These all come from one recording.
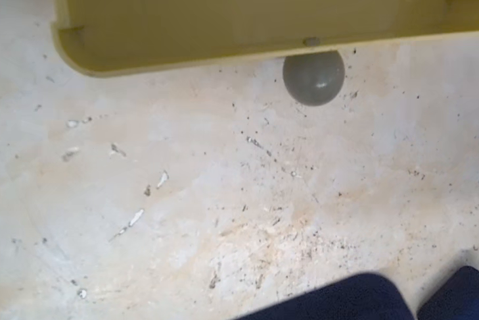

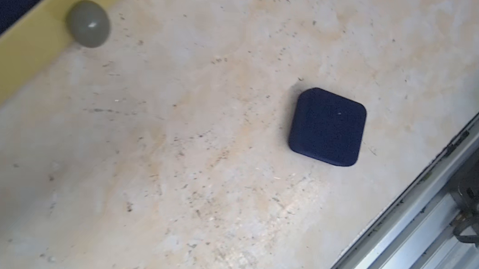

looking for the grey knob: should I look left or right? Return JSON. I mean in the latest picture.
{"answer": "left"}
